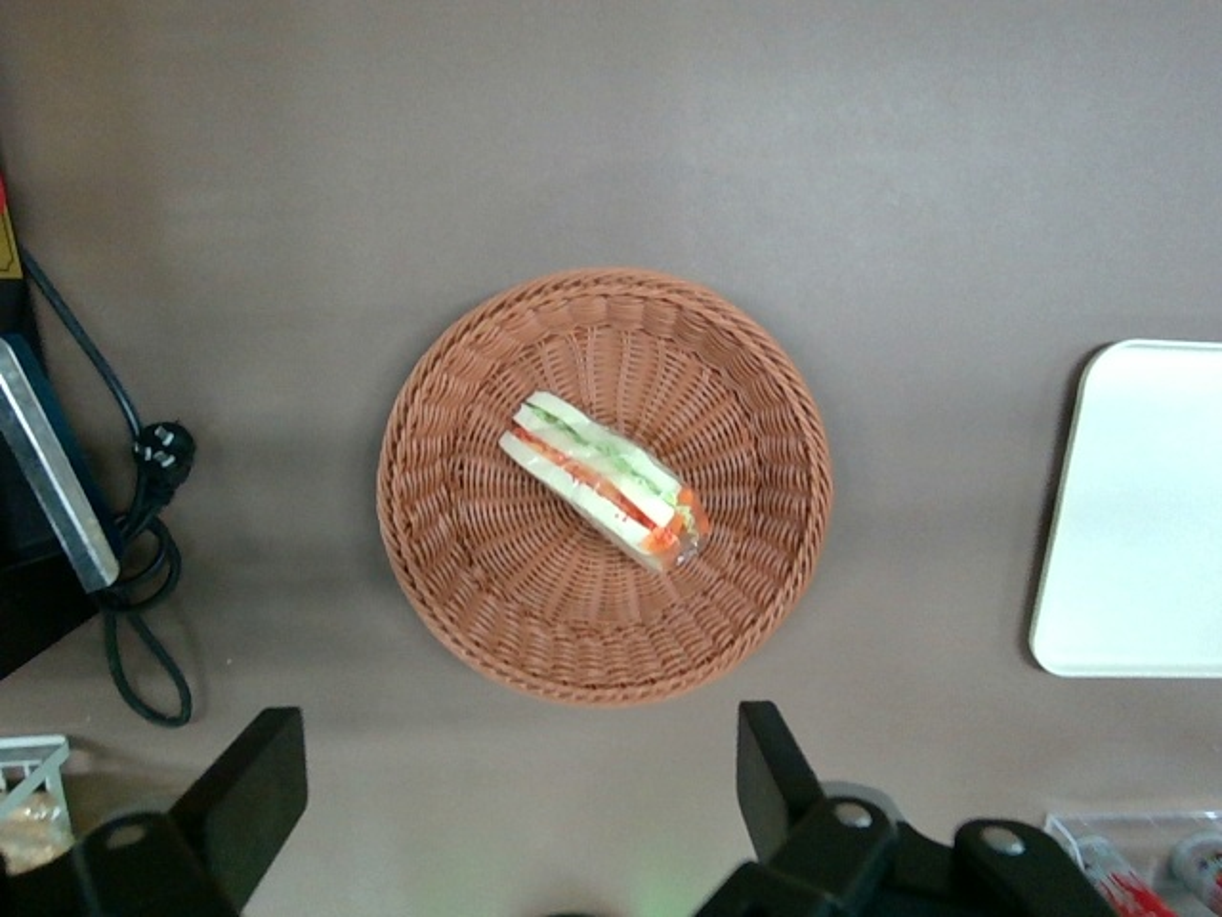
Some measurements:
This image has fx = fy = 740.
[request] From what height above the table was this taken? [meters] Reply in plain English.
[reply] The camera is at 0.513m.
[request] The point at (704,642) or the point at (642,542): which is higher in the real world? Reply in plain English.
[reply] It's the point at (642,542).
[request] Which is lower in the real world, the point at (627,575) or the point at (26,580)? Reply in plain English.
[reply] It's the point at (627,575).
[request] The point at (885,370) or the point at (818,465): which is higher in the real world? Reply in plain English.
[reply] It's the point at (818,465).
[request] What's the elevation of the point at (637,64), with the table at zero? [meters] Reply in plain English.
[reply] Its height is 0.000m.
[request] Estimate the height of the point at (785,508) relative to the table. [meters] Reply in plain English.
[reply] Its height is 0.033m.
